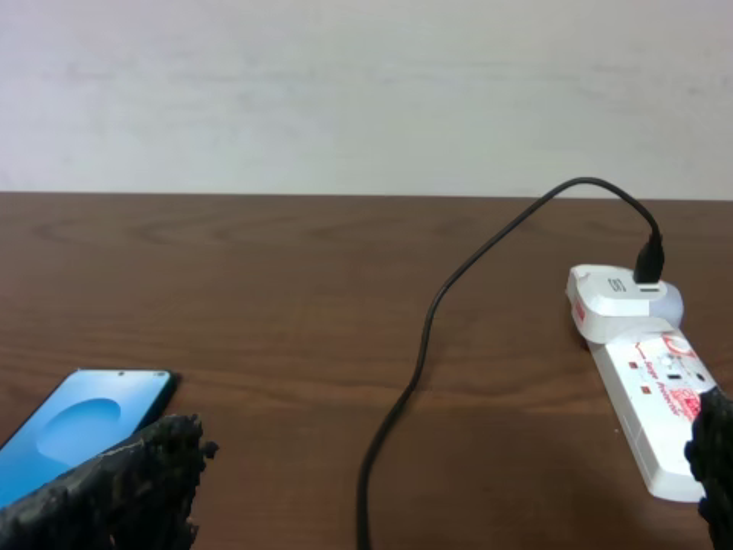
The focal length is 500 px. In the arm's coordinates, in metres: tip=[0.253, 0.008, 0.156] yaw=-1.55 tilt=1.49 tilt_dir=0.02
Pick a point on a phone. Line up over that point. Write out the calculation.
Phone: at (103, 404)
Spot straight below the gripper: below the picture
Offset right in the picture ~ -0.207 m
Offset up in the picture ~ 0.162 m
Picture right, in the arm's axes = (cos(yaw), sin(yaw)) = (cos(-1.55), sin(-1.55)) = (0.021, -1.000)
Picture up, in the arm's axes = (-sin(yaw), cos(yaw)) = (1.000, 0.021)
Move = offset right * picture right + offset up * picture up = -0.207 * (0.021, -1.000) + 0.162 * (1.000, 0.021) = (0.158, 0.210) m
Goal = tip + move = (0.253, 0.008) + (0.158, 0.210) = (0.411, 0.218) m
Distance to move = sqrt(0.158**2 + 0.210**2) = 0.263 m
Lined up already (within 0.02 m)? 0.263 >= 0.02, so no
